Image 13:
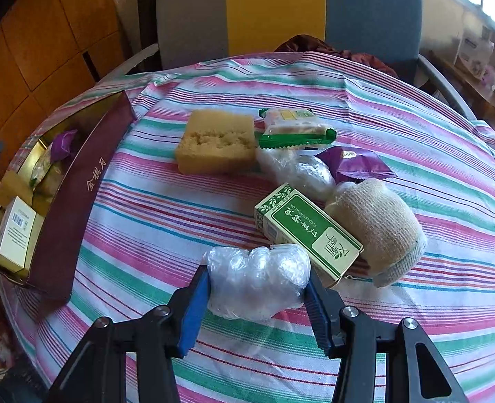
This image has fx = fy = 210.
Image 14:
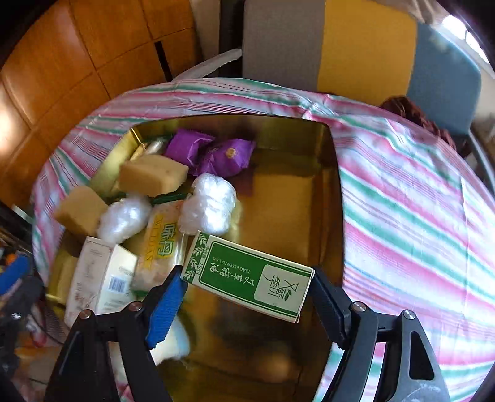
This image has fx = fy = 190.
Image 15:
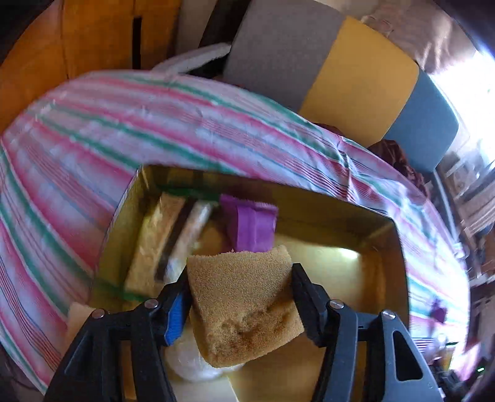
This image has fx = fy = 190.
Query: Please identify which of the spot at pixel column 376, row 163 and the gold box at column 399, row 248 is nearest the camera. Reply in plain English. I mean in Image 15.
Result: Should be the gold box at column 399, row 248.
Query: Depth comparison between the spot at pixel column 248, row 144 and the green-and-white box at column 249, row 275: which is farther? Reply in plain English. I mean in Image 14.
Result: The spot at pixel column 248, row 144 is further.
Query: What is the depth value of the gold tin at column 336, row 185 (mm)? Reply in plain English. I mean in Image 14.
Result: About 149 mm from the camera.
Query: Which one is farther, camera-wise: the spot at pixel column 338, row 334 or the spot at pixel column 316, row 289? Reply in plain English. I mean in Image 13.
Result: Looks like the spot at pixel column 316, row 289.
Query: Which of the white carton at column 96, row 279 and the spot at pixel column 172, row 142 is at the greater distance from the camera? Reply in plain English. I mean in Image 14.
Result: The spot at pixel column 172, row 142, I'd say.
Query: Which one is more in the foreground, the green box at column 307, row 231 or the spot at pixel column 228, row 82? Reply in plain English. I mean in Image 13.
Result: Going with the green box at column 307, row 231.
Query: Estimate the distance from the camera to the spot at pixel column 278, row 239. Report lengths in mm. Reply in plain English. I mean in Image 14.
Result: Close to 177 mm.
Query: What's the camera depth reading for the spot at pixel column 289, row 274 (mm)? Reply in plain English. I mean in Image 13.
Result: It's about 96 mm away.
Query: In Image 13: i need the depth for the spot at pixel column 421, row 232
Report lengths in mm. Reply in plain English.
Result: Its depth is about 105 mm.
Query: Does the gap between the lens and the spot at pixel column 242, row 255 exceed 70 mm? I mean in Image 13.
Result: Yes.
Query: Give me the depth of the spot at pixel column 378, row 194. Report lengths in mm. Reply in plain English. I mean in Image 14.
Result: It's roughly 189 mm from the lens.
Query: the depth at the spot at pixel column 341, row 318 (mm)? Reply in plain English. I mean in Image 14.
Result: Looks like 67 mm.
